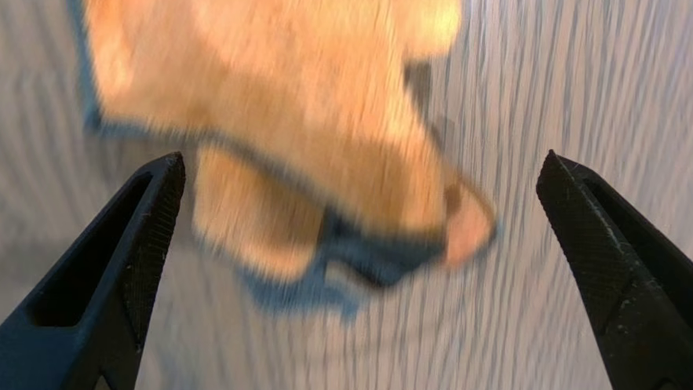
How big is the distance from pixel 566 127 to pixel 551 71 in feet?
0.09

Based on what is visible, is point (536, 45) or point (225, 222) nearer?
point (225, 222)

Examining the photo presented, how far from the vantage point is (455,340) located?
0.26 meters

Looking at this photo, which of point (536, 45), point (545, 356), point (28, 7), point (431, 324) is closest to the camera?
point (28, 7)

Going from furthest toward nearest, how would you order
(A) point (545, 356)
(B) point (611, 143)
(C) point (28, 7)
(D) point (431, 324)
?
1. (A) point (545, 356)
2. (D) point (431, 324)
3. (B) point (611, 143)
4. (C) point (28, 7)

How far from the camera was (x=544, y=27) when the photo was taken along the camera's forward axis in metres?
0.19

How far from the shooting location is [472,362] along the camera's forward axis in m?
0.27

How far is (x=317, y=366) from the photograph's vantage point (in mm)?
250

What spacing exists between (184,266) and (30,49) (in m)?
0.10

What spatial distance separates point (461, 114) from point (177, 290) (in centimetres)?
13.8

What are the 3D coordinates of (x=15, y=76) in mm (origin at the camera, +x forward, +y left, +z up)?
(159, 109, 39)

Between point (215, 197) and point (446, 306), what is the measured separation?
0.14m

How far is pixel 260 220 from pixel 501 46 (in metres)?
0.11

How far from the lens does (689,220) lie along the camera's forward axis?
258 mm

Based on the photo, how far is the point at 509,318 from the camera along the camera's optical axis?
0.860 feet

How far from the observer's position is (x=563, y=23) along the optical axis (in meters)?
0.20

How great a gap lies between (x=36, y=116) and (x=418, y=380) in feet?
0.71

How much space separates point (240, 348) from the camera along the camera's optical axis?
23.4 centimetres

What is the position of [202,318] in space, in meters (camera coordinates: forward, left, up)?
(0.221, 0.065, -0.055)

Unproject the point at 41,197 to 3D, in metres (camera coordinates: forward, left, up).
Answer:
(0.180, 0.113, -0.001)

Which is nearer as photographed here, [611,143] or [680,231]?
[611,143]

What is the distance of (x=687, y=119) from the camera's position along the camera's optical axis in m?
0.23
